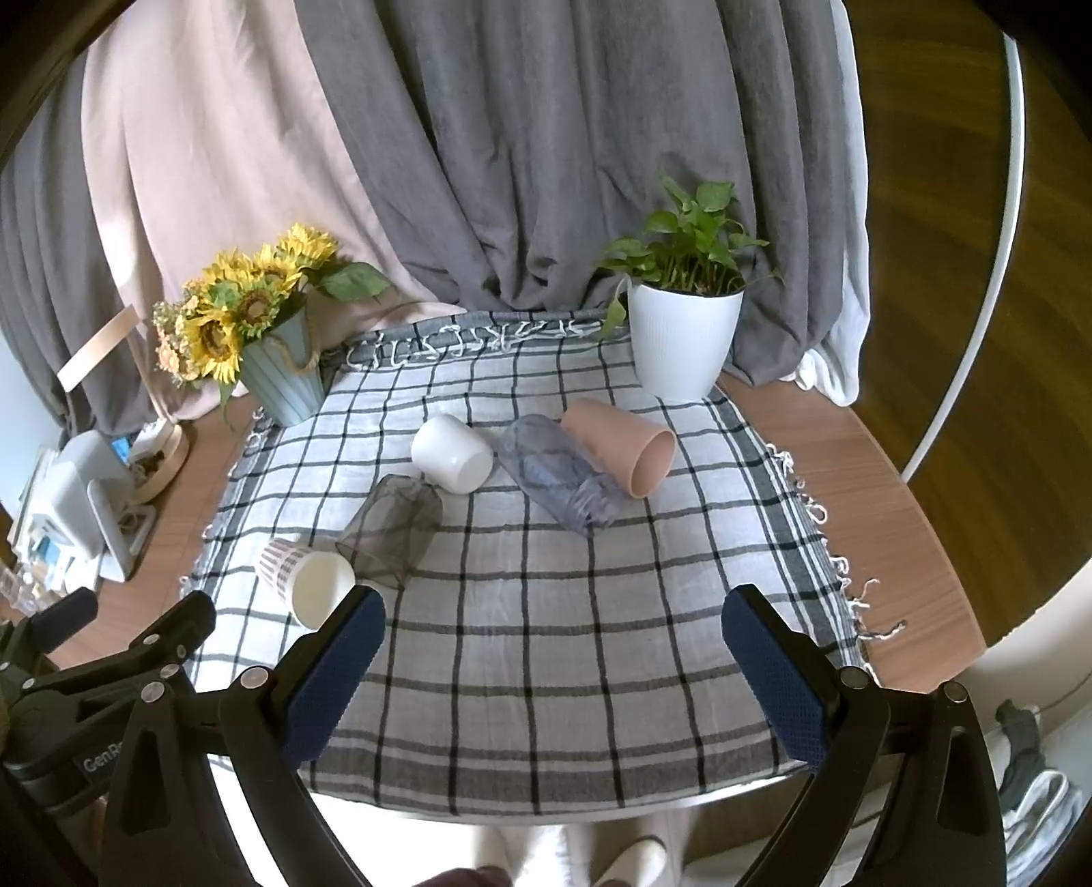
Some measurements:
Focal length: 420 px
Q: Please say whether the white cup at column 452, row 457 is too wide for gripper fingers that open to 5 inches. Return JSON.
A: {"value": false}
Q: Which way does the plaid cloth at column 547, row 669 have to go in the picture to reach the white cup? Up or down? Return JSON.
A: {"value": "up"}
